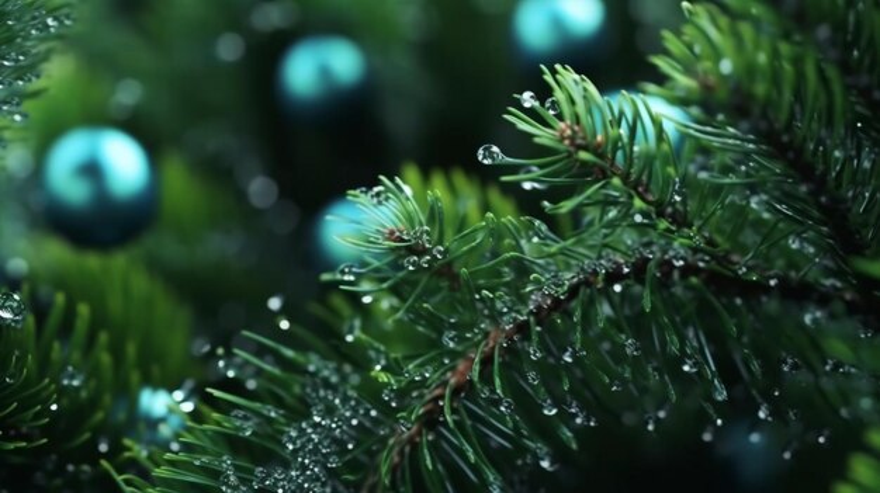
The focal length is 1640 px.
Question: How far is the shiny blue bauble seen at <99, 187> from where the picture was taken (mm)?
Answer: 545

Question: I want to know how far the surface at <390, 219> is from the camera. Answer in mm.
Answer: 420

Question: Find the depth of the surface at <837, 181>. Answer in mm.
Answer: 392

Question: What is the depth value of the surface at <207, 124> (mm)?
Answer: 597

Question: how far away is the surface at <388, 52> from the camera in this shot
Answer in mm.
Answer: 593

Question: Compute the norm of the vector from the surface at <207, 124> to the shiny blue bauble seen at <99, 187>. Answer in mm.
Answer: 64

